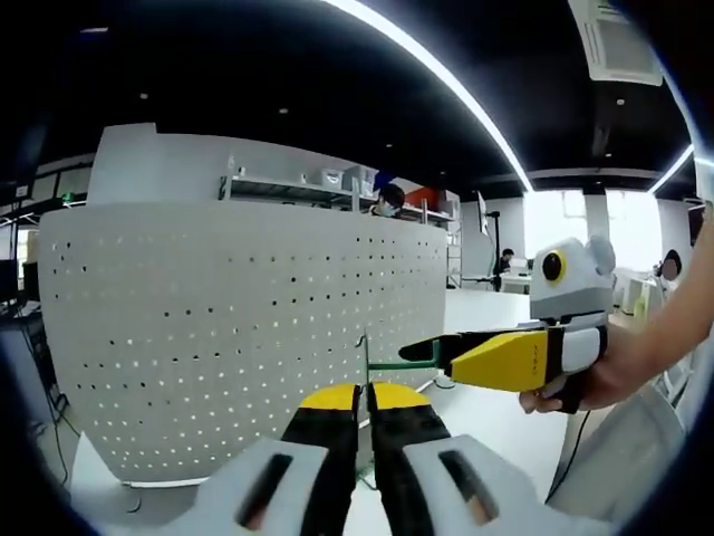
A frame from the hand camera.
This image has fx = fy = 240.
Prompt: what's the real distance point (558, 233) to the white perforated mounting plate at pixel (224, 324)
Answer in cm. Roughly is fine.
Response: 611

Prompt: Please compute the straight-line distance between point (421, 246) and point (258, 181). Answer in cm. Roughly is fine.
Response: 212

Prompt: which is deeper point (241, 314) or point (421, 246)
Response: point (421, 246)

